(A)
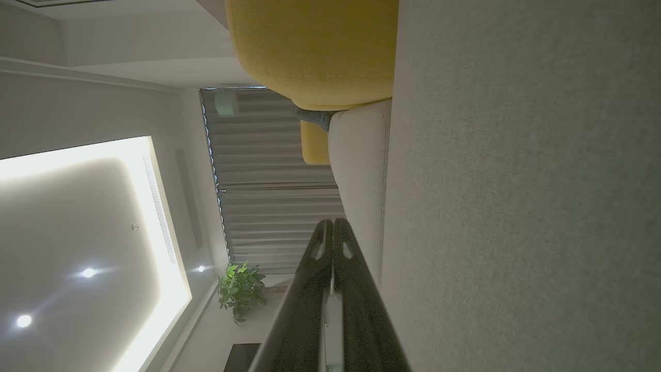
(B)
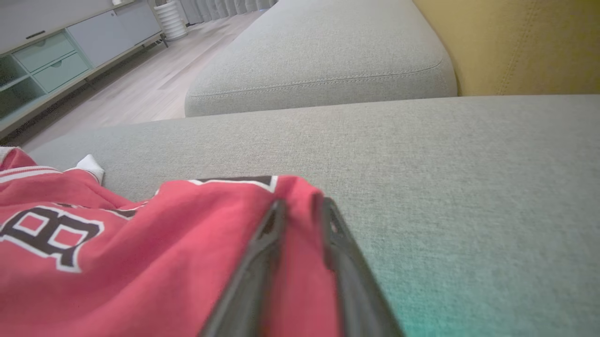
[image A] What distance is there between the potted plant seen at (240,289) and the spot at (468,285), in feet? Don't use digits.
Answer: twelve feet
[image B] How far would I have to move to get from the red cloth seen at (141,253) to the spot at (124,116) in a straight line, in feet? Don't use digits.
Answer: six feet
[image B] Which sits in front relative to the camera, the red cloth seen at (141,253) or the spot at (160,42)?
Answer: the red cloth seen at (141,253)
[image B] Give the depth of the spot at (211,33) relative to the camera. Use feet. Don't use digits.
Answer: nine feet
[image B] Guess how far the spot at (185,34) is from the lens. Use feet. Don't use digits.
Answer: nine feet
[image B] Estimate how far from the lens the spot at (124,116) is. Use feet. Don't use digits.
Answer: five feet
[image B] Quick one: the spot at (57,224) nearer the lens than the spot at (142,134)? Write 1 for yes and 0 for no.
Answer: 1
